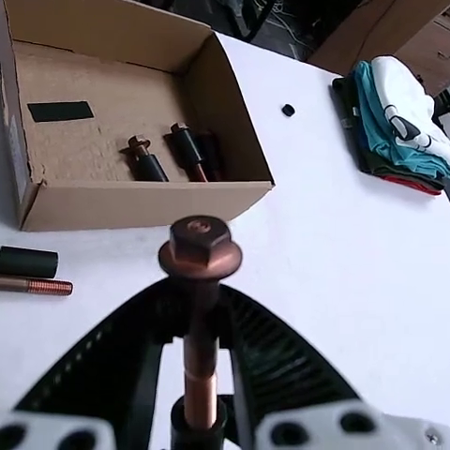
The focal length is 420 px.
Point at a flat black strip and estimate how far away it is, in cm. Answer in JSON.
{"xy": [60, 112], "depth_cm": 34.7}
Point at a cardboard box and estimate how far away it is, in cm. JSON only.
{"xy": [144, 203], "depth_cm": 30.7}
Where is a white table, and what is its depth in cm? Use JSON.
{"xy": [361, 282], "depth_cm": 45.6}
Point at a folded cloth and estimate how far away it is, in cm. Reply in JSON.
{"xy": [397, 112], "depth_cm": 56.4}
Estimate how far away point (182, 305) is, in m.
0.115
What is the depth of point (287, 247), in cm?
42.0
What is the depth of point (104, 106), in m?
0.376
